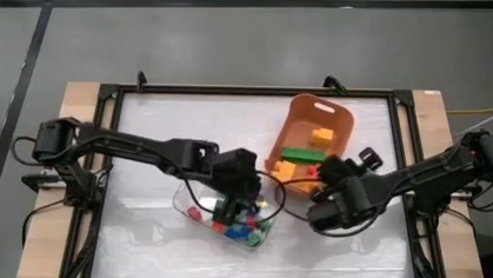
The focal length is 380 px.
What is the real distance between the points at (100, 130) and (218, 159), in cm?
22.5
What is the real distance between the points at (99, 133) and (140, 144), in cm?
7.5
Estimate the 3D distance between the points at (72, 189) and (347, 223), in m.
0.63
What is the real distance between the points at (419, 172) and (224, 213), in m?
0.41
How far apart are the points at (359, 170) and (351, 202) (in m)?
0.16
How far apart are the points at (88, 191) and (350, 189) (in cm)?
60.9
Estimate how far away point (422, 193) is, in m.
0.91
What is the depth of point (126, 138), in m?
0.70
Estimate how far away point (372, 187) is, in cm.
68.7
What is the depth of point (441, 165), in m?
0.66
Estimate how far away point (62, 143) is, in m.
0.70
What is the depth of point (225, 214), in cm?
83.6
